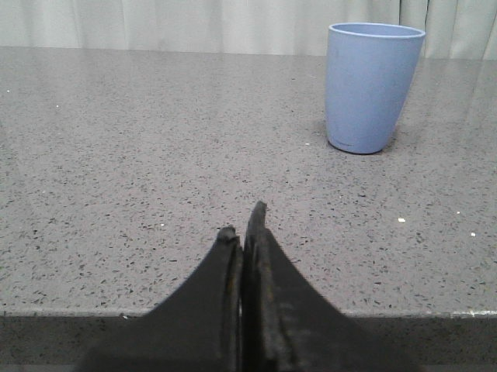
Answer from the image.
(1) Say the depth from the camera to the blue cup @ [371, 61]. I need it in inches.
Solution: 12 in
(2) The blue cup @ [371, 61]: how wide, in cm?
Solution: 7 cm
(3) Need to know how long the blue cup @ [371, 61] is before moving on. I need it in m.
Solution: 0.12 m
